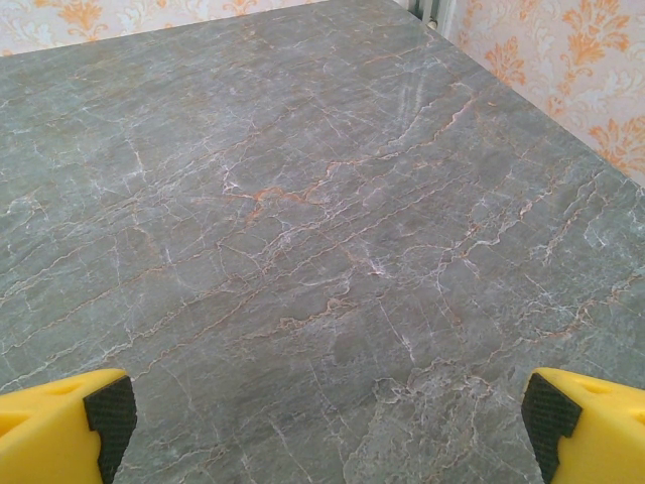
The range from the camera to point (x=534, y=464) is 13.9 cm.
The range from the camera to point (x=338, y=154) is 25.1 cm.
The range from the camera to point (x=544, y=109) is 34.5 cm.
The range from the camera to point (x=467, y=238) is 20.6 cm.
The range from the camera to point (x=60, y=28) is 35.2 cm.
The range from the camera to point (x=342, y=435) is 14.6 cm.
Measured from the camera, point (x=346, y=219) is 21.6 cm away.
